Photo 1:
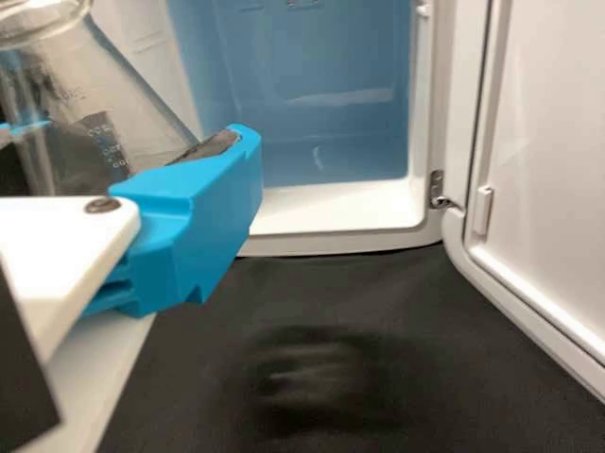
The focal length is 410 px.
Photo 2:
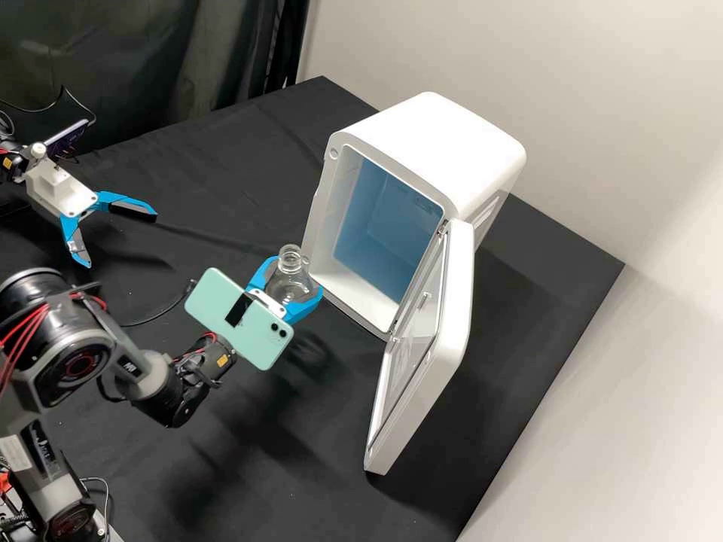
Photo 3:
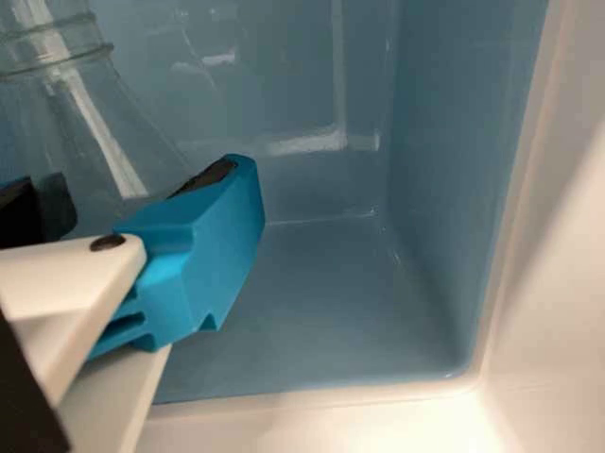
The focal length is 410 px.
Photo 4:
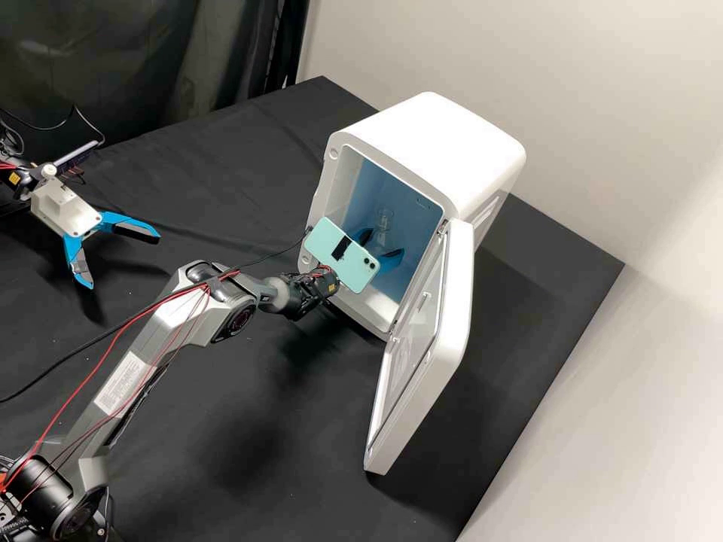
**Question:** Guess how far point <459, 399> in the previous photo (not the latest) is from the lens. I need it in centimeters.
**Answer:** Approximately 13.6 centimetres

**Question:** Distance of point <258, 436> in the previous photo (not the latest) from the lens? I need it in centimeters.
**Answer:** Approximately 12.6 centimetres

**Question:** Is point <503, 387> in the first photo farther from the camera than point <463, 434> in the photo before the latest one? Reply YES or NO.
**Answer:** YES

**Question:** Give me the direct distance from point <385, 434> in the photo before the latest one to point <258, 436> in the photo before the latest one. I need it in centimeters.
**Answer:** Approximately 3.9 centimetres

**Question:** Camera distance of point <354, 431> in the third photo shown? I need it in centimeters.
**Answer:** Approximately 12.8 centimetres

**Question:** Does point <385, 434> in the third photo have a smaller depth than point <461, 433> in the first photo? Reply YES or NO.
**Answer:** YES

